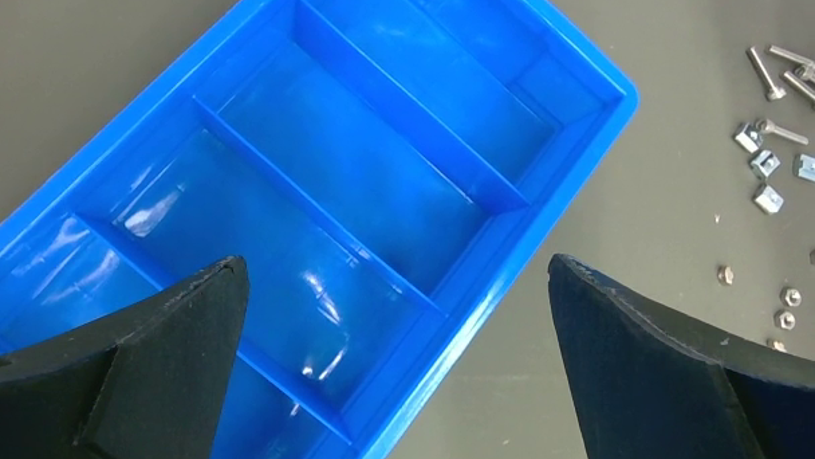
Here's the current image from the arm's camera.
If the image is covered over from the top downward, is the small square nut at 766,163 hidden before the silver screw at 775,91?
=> no
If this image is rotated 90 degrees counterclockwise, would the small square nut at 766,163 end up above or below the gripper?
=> above
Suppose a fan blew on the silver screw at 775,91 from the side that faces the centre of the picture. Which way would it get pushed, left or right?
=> right
